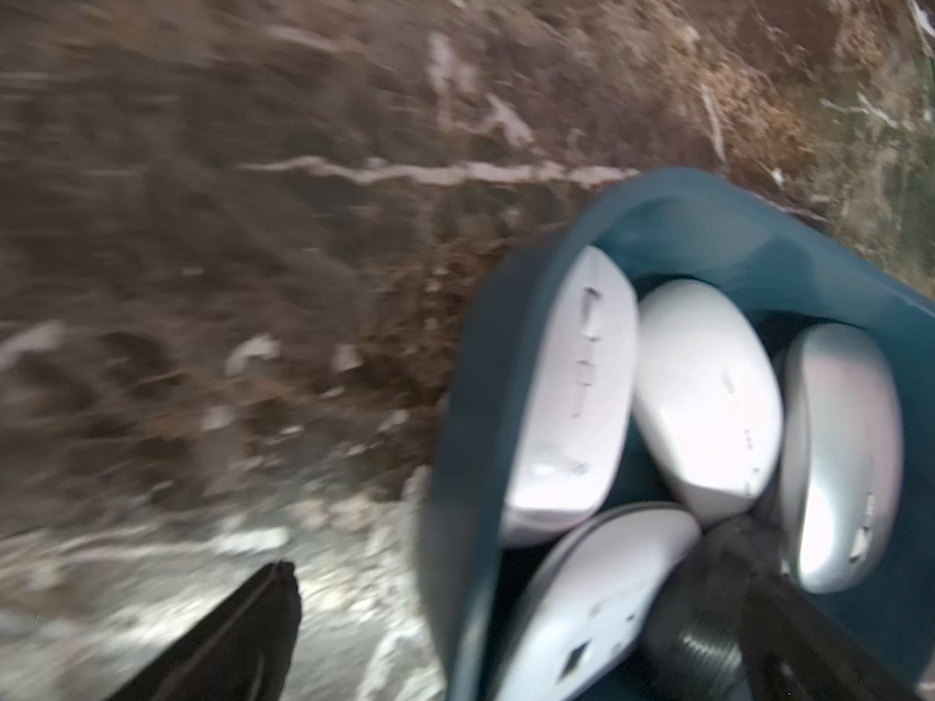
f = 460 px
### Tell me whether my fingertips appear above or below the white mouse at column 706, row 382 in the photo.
below

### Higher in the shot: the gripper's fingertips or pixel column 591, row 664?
the gripper's fingertips

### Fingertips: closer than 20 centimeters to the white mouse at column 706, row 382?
yes

